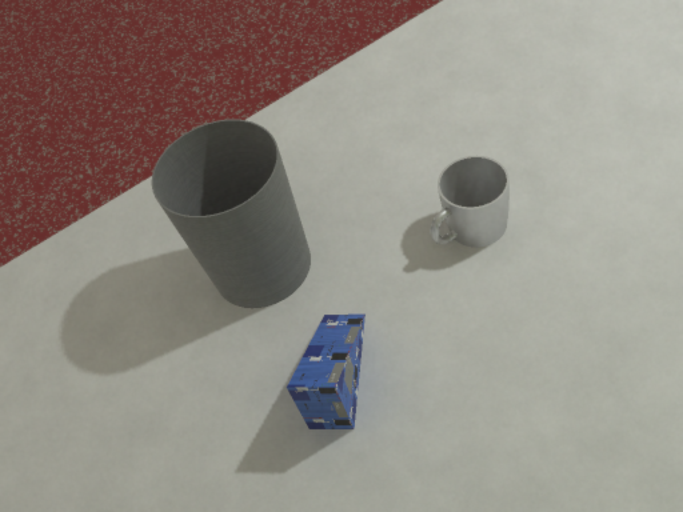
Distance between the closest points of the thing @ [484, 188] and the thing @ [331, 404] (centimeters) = 11.1 centimeters
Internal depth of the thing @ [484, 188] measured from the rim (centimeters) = 7.3 centimeters
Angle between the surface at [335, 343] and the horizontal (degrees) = 33 deg
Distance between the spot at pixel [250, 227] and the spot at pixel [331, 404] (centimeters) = 19.6 centimeters
